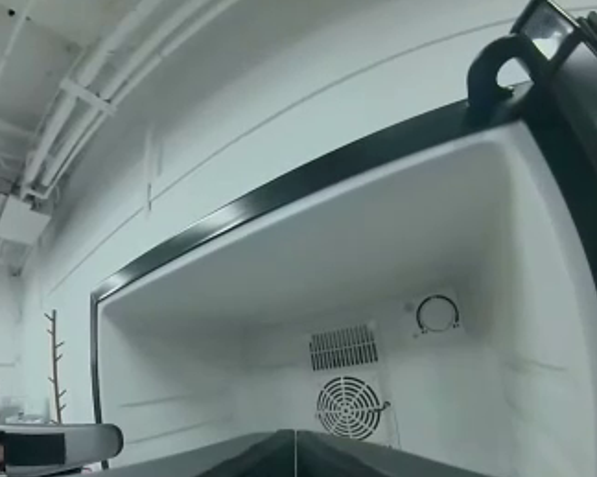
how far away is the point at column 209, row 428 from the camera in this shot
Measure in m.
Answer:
0.298 metres
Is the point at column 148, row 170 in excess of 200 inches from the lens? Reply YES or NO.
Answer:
NO
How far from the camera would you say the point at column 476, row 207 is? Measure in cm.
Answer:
14.5 centimetres
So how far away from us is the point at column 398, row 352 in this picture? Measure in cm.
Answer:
28.4 centimetres
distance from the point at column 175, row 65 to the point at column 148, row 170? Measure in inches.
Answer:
36.7 inches
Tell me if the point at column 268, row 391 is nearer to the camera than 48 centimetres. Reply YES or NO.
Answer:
YES
